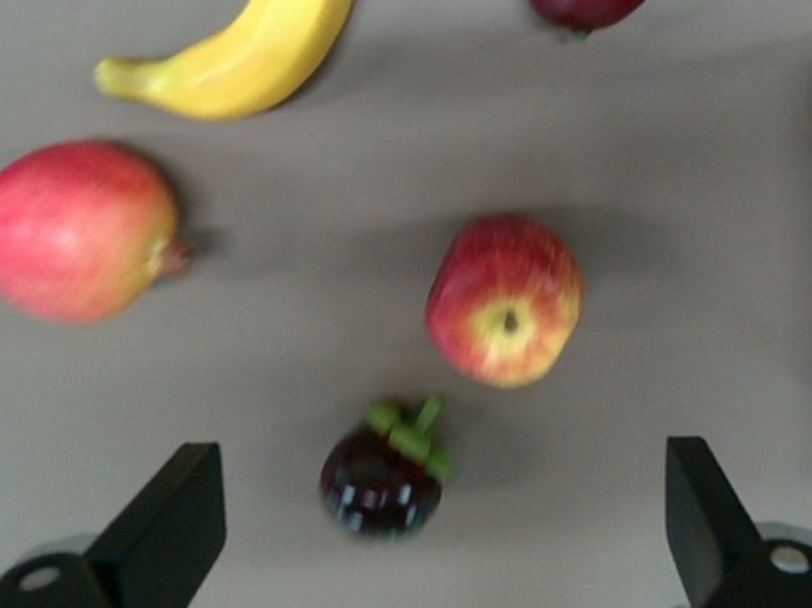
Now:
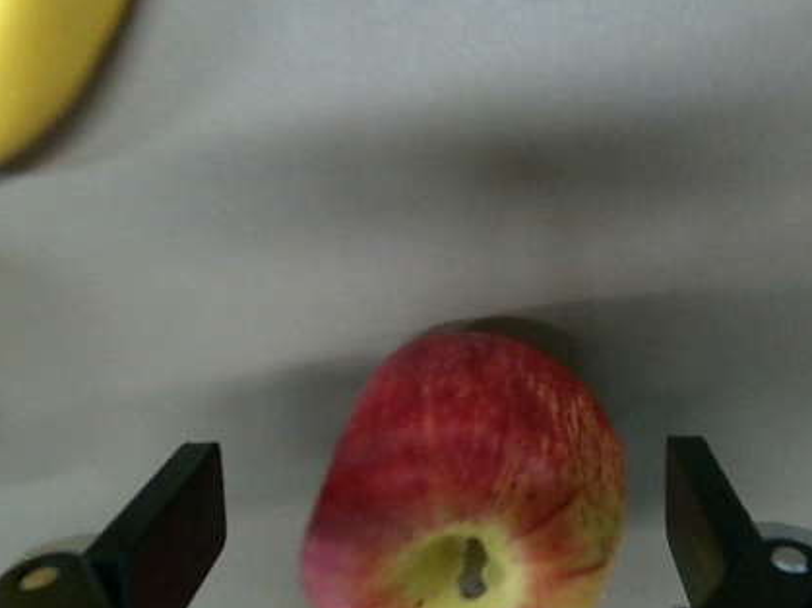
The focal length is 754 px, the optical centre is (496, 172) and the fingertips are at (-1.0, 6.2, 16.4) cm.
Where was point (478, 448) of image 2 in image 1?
[519, 269]
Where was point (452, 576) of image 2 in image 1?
[501, 324]
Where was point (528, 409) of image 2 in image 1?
[541, 254]
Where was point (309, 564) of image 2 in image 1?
[434, 316]
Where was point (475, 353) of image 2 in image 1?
[516, 226]
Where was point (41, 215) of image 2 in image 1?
[277, 135]
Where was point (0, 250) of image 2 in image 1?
[251, 152]
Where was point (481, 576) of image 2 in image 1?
[514, 324]
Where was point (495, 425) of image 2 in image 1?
[526, 259]
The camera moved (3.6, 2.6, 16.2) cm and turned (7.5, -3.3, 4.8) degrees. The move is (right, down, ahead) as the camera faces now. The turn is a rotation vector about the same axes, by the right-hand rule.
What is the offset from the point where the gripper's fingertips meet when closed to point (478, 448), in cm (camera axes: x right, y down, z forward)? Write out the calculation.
In image 1: (519, 269)
Lens distortion: small
Without the rotation = (519, 269) rotated by (-7.5, 3.3, -4.8) degrees = (576, 368)
Shift in x = 576 - 478 = 98 px
Pixels from centre = 576 - 496 = 80 px
Depth = (focal length * move right - pixels from centre * move ahead) / shift = (754 * 3.6 - 80 * 16.2) / 98 = (2714.4 - 1296) / 98 = 1418.4 / 98 = 14.5 cm
Right of the camera = (x - centre x) * depth / focal length = (478 - 496) * 14.5 / 754 = -0.3 cm
Down from the camera = (y - centre y) * depth / focal length = (448 - 172) * 14.5 / 754 = 5.3 cm
From the fingertips = (right, down, depth) - fingertips = (-0.3, 5.3, 14.5) - (-1.0, 6.2, 16.4) = (0.7, -0.9, -1.9) cm
Between the fingers? maybe
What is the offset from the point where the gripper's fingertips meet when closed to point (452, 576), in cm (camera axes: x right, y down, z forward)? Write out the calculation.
In image 1: (501, 324)
Lens distortion: small
Without the rotation = (501, 324) rotated by (-7.5, 3.3, -4.8) degrees = (563, 428)
Shift in y = 428 - 576 = -148 px
Pixels from centre = 428 - 172 = 256 px
Depth = (focal length * move down - pixels from centre * move ahead) / shift = (754 * 2.6 - 256 * 16.2) / (-148) = (1960.4 - 4147.2) / (-148) = -2186.8 / (-148) = 14.8 cm
Right of the camera = (x - centre x) * depth / focal length = (452 - 496) * 14.8 / 754 = -0.9 cm
Down from the camera = (y - centre y) * depth / focal length = (576 - 172) * 14.8 / 754 = 7.9 cm
From the fingertips = (right, down, depth) - fingertips = (-0.9, 7.9, 14.8) - (-1.0, 6.2, 16.4) = (0.1, 1.7, -1.6) cm
Between the fingers? maybe
